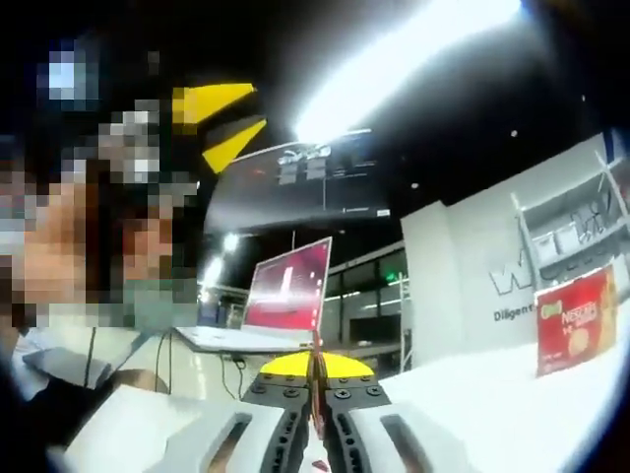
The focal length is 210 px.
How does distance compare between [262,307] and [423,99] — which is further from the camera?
[423,99]

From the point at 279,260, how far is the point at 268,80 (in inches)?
67.12

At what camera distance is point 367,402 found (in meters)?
0.06

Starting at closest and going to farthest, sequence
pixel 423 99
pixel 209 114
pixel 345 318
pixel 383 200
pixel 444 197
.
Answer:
1. pixel 209 114
2. pixel 383 200
3. pixel 423 99
4. pixel 444 197
5. pixel 345 318

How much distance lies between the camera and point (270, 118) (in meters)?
1.69

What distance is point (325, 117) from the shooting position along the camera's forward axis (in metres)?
1.49

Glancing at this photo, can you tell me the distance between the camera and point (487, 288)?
1.84 meters

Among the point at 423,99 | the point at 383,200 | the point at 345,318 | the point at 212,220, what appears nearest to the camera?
the point at 383,200

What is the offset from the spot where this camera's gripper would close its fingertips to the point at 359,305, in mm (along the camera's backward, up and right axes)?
(-3780, -965, 819)

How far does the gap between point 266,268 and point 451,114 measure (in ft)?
7.15

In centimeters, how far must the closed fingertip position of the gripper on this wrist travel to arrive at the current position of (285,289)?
42.3

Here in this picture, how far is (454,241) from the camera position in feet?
7.68

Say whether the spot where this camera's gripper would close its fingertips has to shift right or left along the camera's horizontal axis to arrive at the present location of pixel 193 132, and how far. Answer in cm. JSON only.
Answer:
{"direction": "left", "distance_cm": 8.3}

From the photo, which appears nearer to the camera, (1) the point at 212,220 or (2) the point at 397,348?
(1) the point at 212,220

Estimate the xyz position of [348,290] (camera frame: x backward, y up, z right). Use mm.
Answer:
(-4238, -761, 660)

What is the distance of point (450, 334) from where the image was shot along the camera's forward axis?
6.292 ft

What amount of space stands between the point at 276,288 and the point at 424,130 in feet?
6.96

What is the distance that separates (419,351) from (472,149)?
2.48m

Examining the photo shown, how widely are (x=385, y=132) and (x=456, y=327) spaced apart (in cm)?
227.3

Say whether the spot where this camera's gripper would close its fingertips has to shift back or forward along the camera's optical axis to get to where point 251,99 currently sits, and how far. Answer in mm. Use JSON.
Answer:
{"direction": "back", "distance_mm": 34}

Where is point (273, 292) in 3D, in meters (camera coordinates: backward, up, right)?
(-0.572, -0.109, -0.124)

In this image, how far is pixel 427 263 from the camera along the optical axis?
242.6 cm

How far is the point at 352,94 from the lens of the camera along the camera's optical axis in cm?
125.7

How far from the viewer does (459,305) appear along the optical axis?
6.350 ft

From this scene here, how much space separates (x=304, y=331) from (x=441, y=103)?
2187 millimetres

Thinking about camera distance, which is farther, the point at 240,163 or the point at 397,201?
the point at 397,201

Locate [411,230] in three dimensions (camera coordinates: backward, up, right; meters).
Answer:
(-2.755, 0.335, 1.359)
